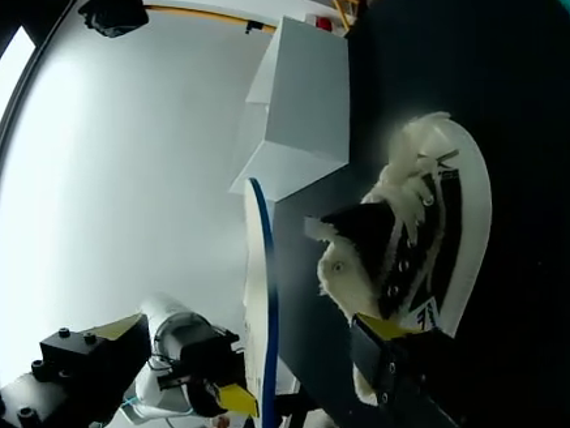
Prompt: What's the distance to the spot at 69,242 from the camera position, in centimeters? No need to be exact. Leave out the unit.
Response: 126

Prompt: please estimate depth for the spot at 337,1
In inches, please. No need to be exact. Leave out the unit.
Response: 58

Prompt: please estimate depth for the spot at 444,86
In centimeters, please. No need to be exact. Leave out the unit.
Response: 24

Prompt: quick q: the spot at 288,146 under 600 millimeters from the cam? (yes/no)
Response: yes

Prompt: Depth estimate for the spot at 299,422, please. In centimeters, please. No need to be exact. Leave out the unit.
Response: 162

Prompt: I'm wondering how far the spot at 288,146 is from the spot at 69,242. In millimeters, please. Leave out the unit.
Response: 1559

